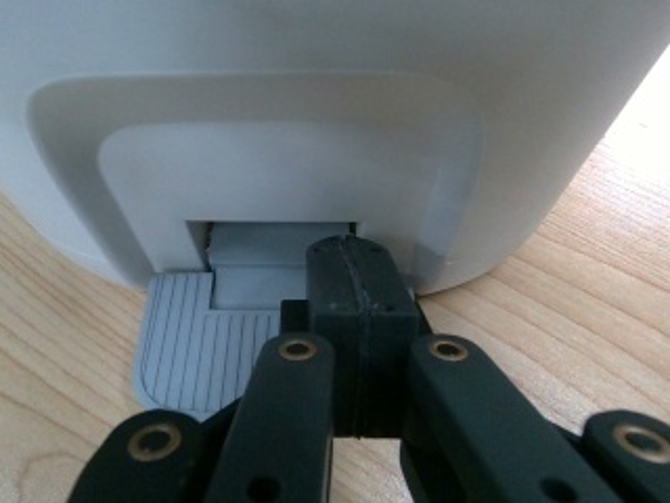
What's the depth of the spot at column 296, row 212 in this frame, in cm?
8.7
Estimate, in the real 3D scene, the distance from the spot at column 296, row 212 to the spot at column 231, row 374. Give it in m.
0.035
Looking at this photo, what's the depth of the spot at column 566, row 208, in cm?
14.9
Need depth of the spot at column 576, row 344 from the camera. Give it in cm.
12.2
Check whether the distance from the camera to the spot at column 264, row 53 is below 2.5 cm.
no
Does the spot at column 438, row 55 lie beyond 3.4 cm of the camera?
yes
